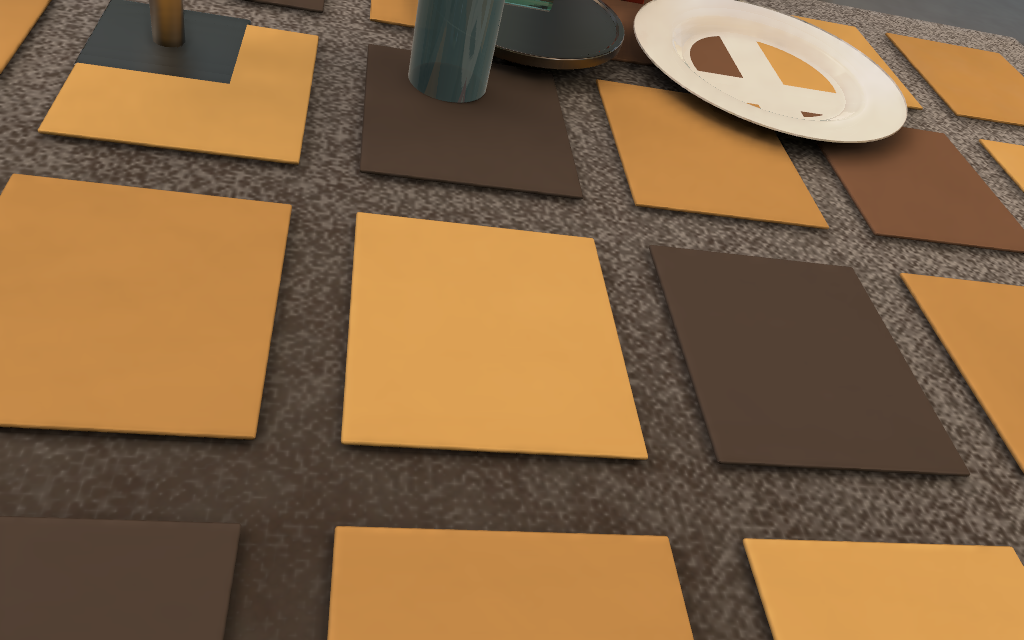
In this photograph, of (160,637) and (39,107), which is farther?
(39,107)

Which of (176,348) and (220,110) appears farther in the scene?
(220,110)

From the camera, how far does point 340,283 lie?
0.45 meters

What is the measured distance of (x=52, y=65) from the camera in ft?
1.75

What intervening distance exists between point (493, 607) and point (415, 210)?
26.3 cm

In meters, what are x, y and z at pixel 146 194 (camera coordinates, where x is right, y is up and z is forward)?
(-0.206, 0.071, 0.459)

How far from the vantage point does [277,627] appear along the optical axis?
0.31 m

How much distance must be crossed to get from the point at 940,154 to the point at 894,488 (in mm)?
408

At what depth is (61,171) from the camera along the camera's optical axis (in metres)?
0.47

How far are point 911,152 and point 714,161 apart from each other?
21.1 centimetres

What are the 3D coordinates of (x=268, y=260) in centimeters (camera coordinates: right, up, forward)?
(-13.3, 3.2, 44.3)

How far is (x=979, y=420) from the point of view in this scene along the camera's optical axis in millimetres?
483

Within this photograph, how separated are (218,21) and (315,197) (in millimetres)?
213

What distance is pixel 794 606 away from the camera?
36.0 cm

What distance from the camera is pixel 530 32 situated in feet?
2.20

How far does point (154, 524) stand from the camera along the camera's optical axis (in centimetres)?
32.4

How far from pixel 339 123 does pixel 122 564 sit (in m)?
0.34

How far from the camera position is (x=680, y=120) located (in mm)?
656

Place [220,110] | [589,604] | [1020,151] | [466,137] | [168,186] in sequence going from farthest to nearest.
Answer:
[1020,151], [466,137], [220,110], [168,186], [589,604]

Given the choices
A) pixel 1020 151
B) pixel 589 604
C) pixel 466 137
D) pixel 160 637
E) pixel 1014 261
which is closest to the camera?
pixel 160 637

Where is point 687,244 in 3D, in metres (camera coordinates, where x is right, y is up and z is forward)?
(0.118, 0.051, 0.546)

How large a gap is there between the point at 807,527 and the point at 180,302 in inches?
13.02

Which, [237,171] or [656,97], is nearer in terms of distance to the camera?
[237,171]
